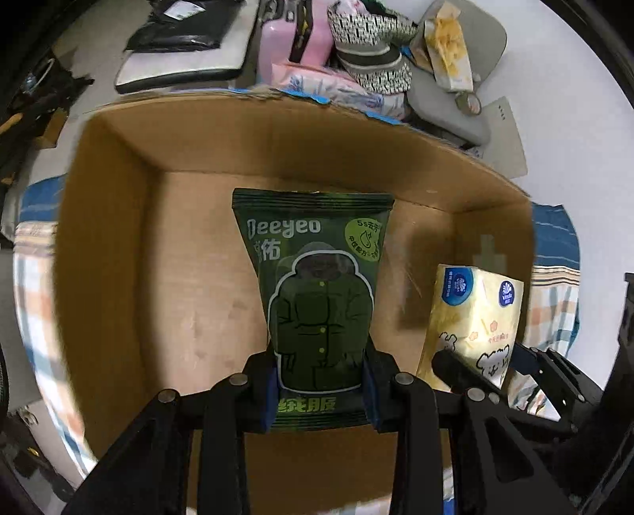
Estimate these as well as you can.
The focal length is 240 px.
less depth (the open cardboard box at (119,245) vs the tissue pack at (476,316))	The tissue pack.
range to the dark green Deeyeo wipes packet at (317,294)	10.5 centimeters.
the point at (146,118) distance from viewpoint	9.0 centimeters.
